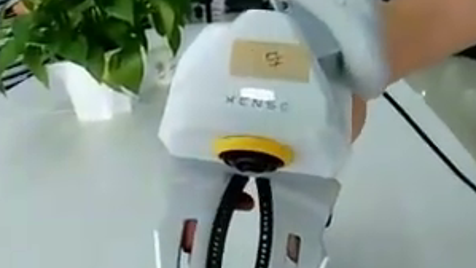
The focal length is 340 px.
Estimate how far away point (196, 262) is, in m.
0.155
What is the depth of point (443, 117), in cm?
233.1
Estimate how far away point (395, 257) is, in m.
0.271
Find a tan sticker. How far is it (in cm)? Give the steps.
Location: (279, 61)
Edge pixels: (232, 56), (311, 64)
Apparent size = sqrt((311 - 232)**2 + (64 - 56)**2) = 79 px
Real size ~ 2.5 cm
Distance = focal length * real size / apparent size = 340 * 2.5 / 79 = 10.8 cm
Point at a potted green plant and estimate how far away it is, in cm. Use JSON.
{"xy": [99, 13], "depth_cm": 44.1}
